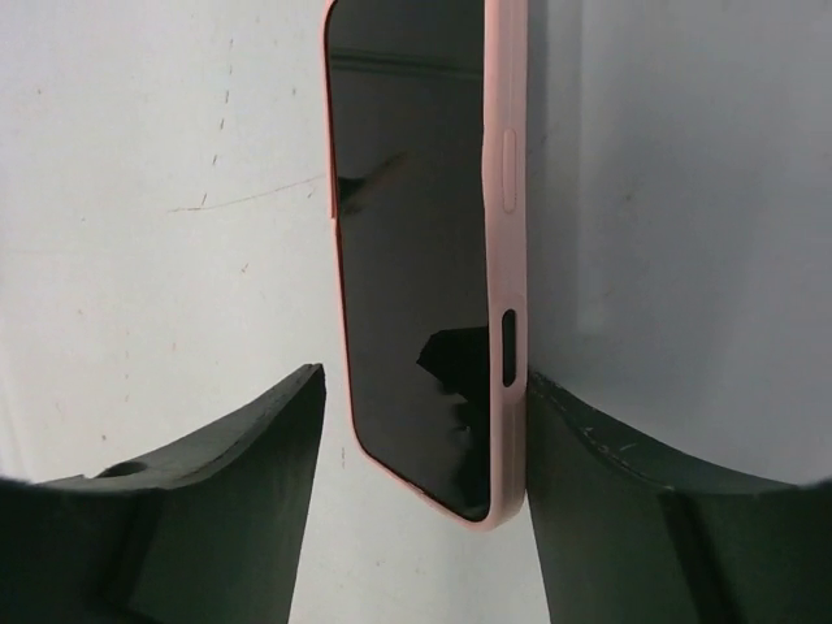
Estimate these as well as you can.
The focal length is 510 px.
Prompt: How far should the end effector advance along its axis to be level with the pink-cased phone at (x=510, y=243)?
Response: Around 0.006 metres forward.

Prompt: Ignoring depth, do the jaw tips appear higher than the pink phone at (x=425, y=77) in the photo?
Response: Nope.

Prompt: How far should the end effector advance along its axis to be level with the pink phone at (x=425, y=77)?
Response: Around 0.047 metres forward.

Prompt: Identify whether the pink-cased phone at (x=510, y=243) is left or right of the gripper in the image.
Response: The answer is right.

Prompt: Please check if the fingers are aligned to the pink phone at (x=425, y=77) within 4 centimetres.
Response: Nope

